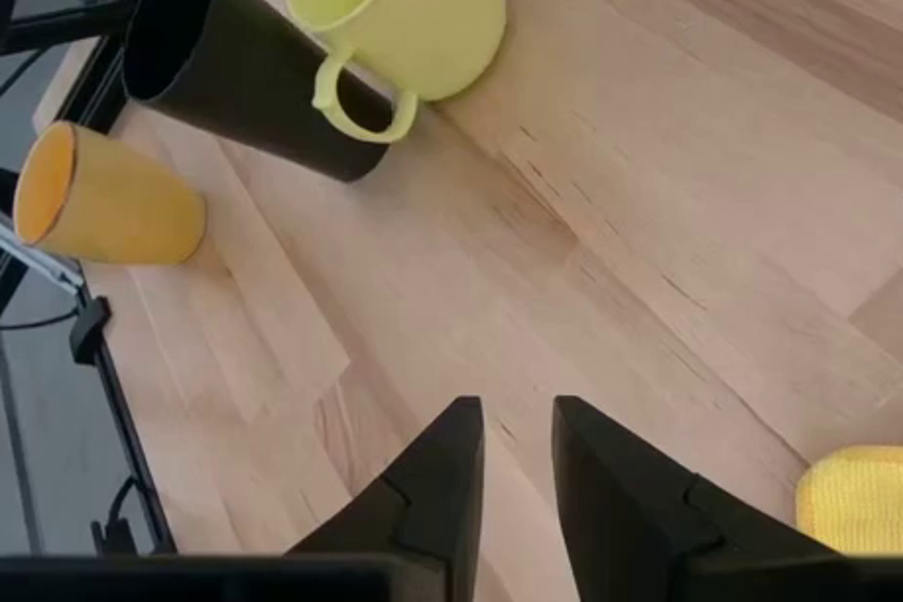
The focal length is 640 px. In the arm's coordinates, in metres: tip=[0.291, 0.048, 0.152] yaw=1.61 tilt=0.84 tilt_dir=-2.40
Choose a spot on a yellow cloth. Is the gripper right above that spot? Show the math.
Yellow cloth: pixel (892, 500)
Going straight down, the gripper lands at: (752, 449)
Gap right in the image ≈ 0.043 m
Gap up in the image ≈ -0.018 m
Image right, in the arm's axes = (cos(yaw), sin(yaw)) = (cos(1.61), sin(1.61)) = (-0.039, 0.999)
Image up, in the arm's axes = (-sin(yaw), cos(yaw)) = (-0.999, -0.039)
Move = gap right × image right + gap up × image up = 0.043 × (-0.039, 0.999) + (-0.018) × (-0.999, -0.039) = (0.016, 0.044) m
Target = tip + move = (0.291, 0.048) + (0.016, 0.044) = (0.307, 0.092) m
Distance to move = √(0.016² + 0.044²) = 0.047 m
Lined up (within 0.02 m)? 0.047 ≥ 0.02, so no
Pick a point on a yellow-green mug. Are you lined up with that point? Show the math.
Yellow-green mug: pixel (402, 10)
Going straight down, the gripper lands at: (752, 449)
Gap right in the image ≈ -0.112 m
Gap up in the image ≈ 0.196 m
Image right, in the arm's axes = (cos(yaw), sin(yaw)) = (cos(1.61), sin(1.61)) = (-0.039, 0.999)
Image up, in the arm's axes = (-sin(yaw), cos(yaw)) = (-0.999, -0.039)
Move = gap right × image right + gap up × image up = -0.112 × (-0.039, 0.999) + 0.196 × (-0.999, -0.039) = (-0.191, -0.120) m
Target = tip + move = (0.291, 0.048) + (-0.191, -0.120) = (0.100, -0.072) m
Distance to move = √((-0.191)² + (-0.120)²) = 0.226 m
Lined up (within 0.02 m)? 0.226 ≥ 0.02, so no
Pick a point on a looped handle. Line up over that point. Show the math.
Looped handle: pixel (333, 67)
Going straight down, the gripper lands at: (752, 449)
Gap right in the image ≈ -0.152 m
Gap up in the image ≈ 0.179 m
Image right, in the arm's axes = (cos(yaw), sin(yaw)) = (cos(1.61), sin(1.61)) = (-0.039, 0.999)
Image up, in the arm's axes = (-sin(yaw), cos(yaw)) = (-0.999, -0.039)
Move = gap right × image right + gap up × image up = -0.152 × (-0.039, 0.999) + 0.179 × (-0.999, -0.039) = (-0.173, -0.159) m
Target = tip + move = (0.291, 0.048) + (-0.173, -0.159) = (0.118, -0.111) m
Distance to move = √((-0.173)² + (-0.159)²) = 0.235 m
Lined up to begin with (within 0.02 m)? 0.235 ≥ 0.02, so no
